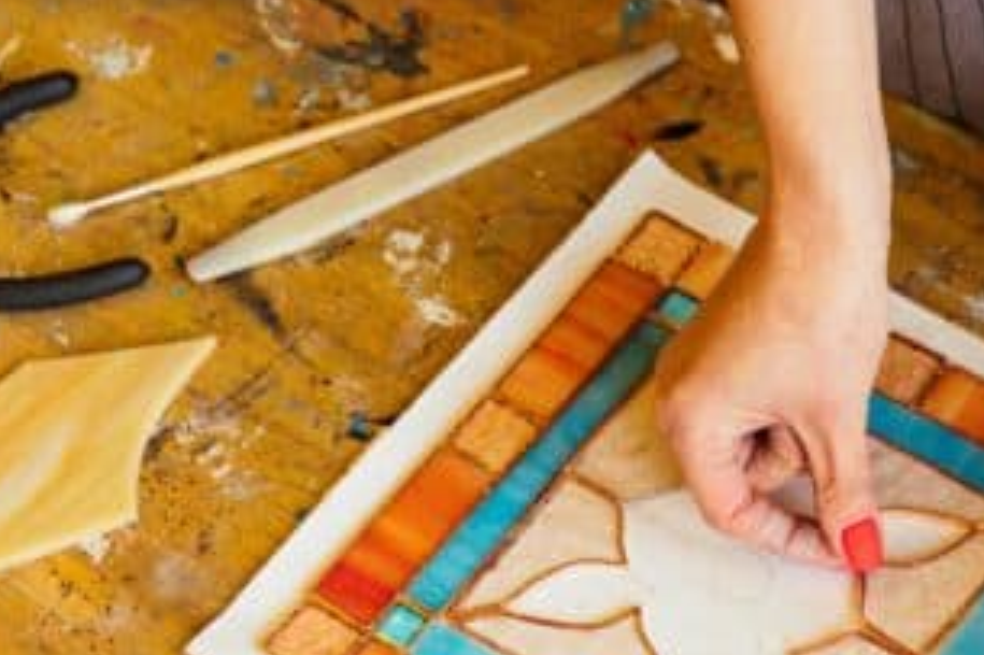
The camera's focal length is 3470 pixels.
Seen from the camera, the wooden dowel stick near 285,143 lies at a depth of 47.9 in.
